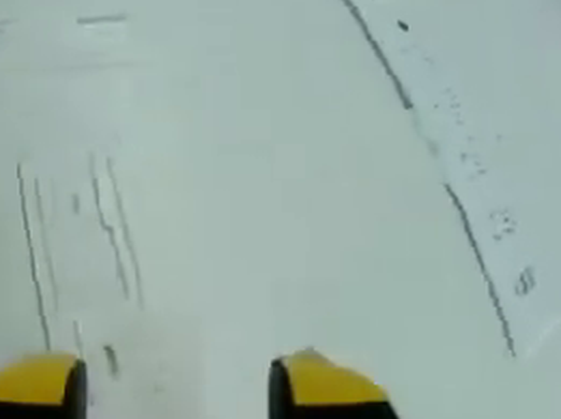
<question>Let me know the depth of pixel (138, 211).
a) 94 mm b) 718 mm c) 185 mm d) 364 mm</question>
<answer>c</answer>
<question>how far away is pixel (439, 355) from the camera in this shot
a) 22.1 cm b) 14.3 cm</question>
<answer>a</answer>
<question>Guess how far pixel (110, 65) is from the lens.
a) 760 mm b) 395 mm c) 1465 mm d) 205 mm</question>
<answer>d</answer>
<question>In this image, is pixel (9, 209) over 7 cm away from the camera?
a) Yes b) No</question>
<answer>a</answer>
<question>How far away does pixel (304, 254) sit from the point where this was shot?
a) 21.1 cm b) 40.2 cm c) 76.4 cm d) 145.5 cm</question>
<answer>a</answer>
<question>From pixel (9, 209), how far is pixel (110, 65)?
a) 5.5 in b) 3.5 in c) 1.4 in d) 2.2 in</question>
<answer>b</answer>
